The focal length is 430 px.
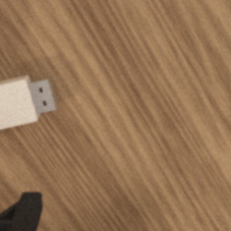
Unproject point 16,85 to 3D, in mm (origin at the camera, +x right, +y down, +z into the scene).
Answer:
(-42, -13, 186)

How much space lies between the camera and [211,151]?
0.210 m

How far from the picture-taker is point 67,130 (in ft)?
0.668

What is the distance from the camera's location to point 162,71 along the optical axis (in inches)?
7.77

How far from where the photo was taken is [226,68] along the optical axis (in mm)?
198

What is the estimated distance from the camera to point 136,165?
0.210m

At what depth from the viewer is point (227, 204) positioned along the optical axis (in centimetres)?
21.9

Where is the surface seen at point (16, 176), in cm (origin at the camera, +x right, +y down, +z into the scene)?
(-4.8, 3.0, 20.9)

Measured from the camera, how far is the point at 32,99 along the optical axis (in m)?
0.191

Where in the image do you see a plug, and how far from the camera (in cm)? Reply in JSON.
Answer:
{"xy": [0, 105], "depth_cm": 18.9}

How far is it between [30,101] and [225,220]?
0.115 metres

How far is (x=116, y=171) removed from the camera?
0.211 metres
